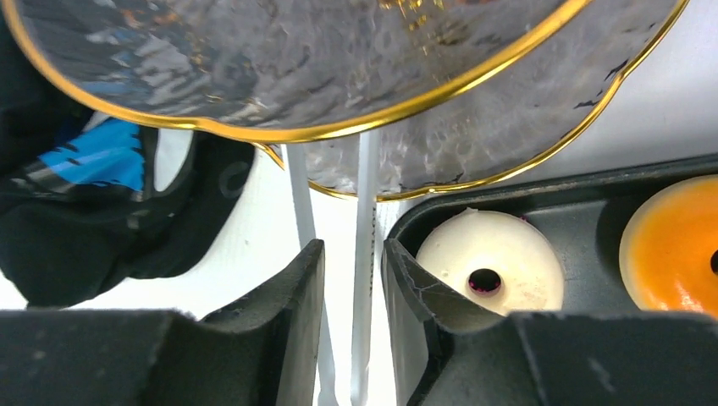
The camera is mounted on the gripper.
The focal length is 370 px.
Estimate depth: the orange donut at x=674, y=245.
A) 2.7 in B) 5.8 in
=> B
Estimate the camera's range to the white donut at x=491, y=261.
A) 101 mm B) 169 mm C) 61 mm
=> B
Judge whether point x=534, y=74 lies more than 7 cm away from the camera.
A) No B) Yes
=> B
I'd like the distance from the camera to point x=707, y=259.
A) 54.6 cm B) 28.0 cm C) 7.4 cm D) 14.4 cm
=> D
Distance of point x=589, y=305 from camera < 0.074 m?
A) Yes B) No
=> B
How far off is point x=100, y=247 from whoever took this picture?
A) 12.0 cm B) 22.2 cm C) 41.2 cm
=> B
